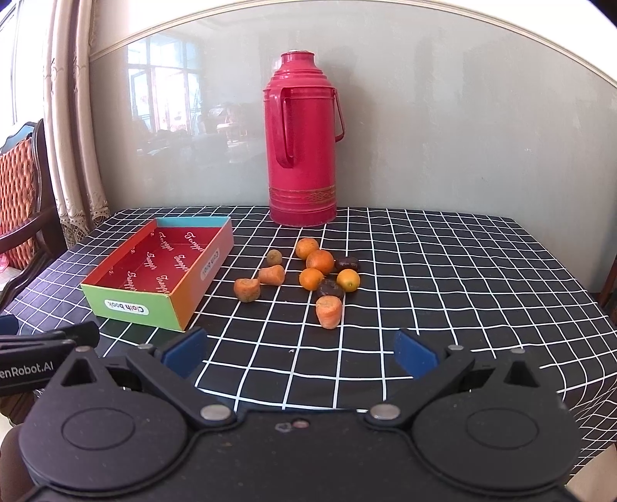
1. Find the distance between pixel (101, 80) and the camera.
57.6 centimeters
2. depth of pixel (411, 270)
42.4 centimeters
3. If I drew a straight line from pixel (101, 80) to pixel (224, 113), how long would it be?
45.7 centimeters
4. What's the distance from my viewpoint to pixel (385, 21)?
45.2 centimeters
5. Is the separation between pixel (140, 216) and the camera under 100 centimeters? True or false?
True
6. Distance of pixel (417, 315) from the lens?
33.6 centimeters
